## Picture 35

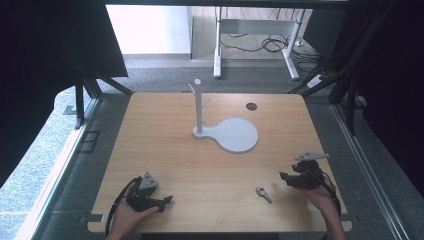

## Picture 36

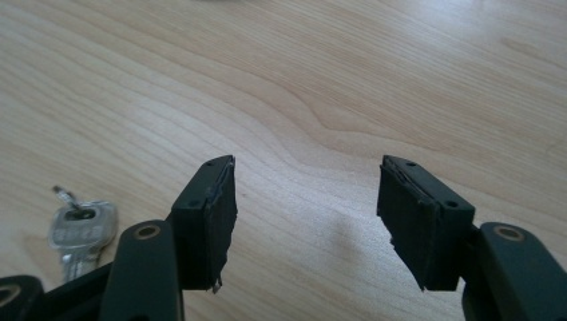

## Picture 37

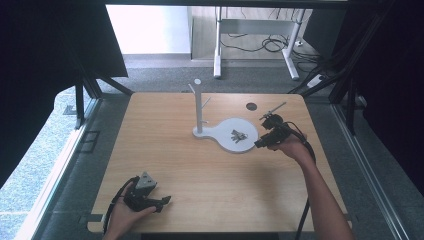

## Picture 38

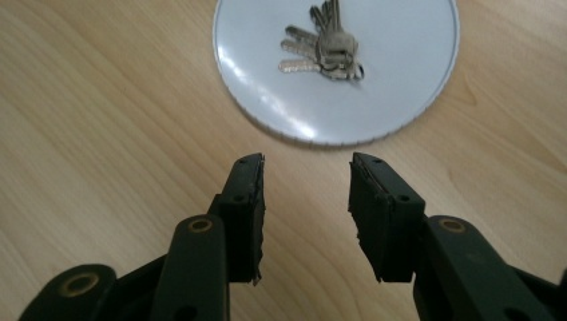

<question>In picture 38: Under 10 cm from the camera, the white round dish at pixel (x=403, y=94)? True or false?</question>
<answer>False</answer>
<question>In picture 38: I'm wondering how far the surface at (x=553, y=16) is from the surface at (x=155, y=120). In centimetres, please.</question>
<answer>Roughly 29 cm</answer>
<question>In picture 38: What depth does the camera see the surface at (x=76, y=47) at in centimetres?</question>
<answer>Roughly 23 cm</answer>
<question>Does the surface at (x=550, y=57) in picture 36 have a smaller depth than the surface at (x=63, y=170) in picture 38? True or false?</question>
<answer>True</answer>
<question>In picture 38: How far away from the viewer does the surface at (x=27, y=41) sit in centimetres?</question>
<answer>Roughly 23 cm</answer>
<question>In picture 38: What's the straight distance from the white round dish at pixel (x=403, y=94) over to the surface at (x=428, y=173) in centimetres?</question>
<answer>Roughly 6 cm</answer>
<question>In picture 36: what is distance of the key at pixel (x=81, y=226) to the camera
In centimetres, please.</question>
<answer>Roughly 13 cm</answer>
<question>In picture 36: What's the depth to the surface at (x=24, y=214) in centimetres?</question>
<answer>Roughly 14 cm</answer>
